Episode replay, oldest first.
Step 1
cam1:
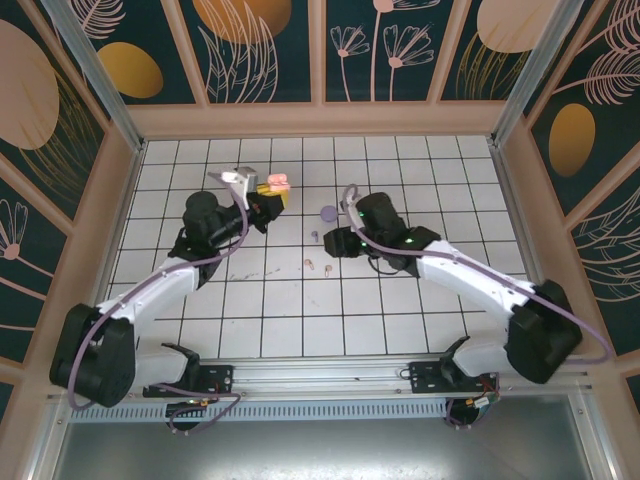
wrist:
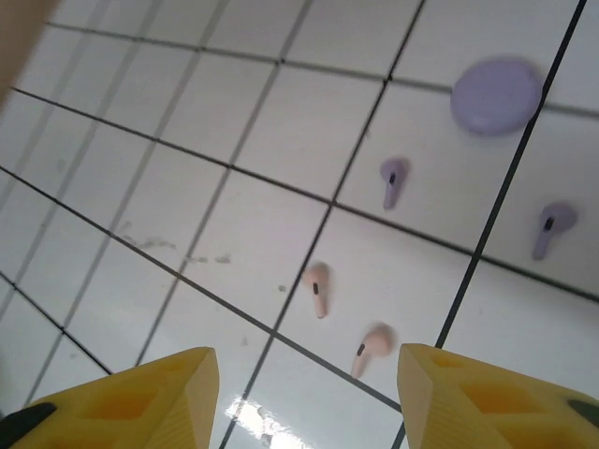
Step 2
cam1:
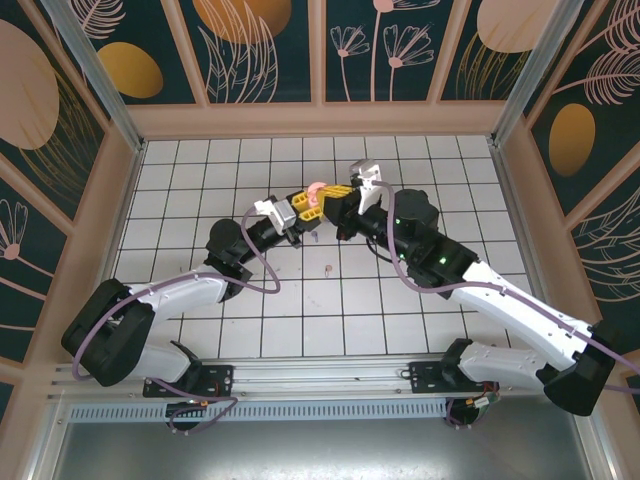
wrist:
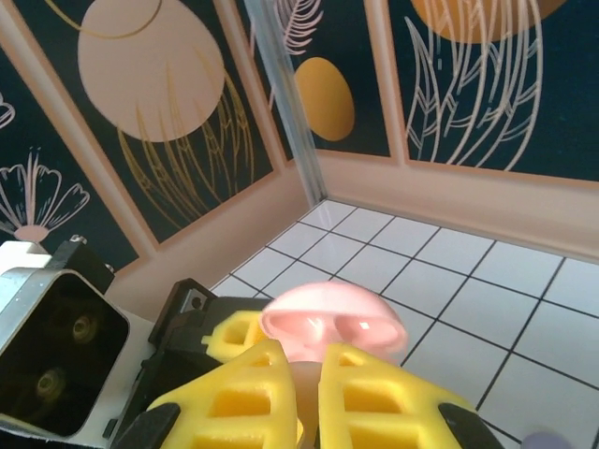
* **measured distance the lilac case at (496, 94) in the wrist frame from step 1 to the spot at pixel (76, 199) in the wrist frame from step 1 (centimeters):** 39.1
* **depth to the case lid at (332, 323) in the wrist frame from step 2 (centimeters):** 11.8
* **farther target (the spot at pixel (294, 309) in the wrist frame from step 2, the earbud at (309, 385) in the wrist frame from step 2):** spot at pixel (294, 309) in the wrist frame from step 2
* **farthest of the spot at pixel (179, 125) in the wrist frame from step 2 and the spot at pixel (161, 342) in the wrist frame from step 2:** spot at pixel (179, 125) in the wrist frame from step 2
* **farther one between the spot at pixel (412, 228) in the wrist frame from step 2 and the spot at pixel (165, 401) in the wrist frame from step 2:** spot at pixel (412, 228) in the wrist frame from step 2
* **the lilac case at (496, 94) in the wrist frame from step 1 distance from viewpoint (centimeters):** 21.7
